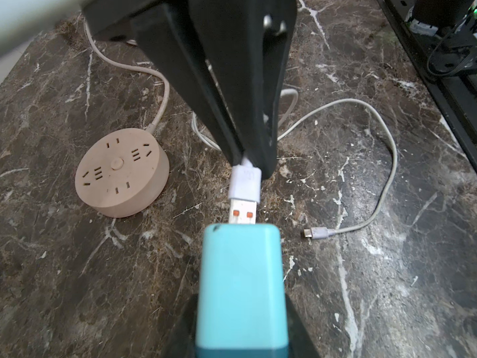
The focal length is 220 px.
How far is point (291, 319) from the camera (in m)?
0.076
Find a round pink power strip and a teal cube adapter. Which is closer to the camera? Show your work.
Round pink power strip: pixel (122, 173), depth ~ 24.9 cm
Teal cube adapter: pixel (242, 282), depth ~ 6.6 cm
Comparison: 6.6 < 24.9
Closer: teal cube adapter
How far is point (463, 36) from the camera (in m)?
0.298
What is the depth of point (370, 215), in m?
0.221
